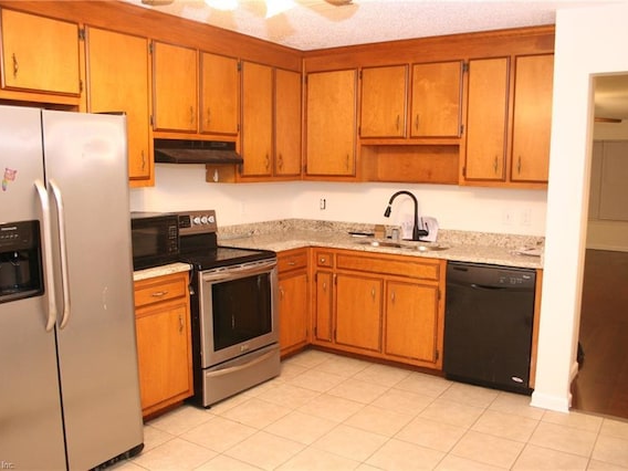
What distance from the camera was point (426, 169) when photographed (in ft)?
14.9

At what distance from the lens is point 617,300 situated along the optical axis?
6.45 meters

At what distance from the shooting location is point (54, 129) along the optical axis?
2.47 metres

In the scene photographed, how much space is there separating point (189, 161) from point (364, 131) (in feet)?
4.94

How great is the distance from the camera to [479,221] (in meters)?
4.33

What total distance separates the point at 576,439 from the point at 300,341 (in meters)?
2.09

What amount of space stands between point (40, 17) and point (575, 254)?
3265mm

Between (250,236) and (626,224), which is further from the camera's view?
(626,224)

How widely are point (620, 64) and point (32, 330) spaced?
10.9ft

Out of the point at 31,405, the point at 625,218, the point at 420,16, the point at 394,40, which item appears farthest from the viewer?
the point at 625,218

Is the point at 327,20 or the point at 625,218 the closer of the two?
the point at 327,20

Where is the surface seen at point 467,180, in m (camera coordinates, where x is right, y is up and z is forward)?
(1.12, 0.40, 4.07)

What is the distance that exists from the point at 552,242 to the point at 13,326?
295 cm

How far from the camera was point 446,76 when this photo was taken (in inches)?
160

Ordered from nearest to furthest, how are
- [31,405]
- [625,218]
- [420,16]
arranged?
[31,405], [420,16], [625,218]

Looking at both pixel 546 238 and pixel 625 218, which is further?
pixel 625 218

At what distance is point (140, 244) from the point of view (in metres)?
3.23

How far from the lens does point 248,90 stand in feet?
13.8

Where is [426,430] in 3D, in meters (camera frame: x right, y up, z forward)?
(0.65, -1.13, 3.23)

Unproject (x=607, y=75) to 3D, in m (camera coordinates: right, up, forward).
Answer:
(1.74, 0.95, 3.28)

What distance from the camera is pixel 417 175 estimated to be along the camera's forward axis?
459 cm

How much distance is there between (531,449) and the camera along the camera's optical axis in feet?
9.87

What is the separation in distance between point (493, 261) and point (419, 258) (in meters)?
0.53
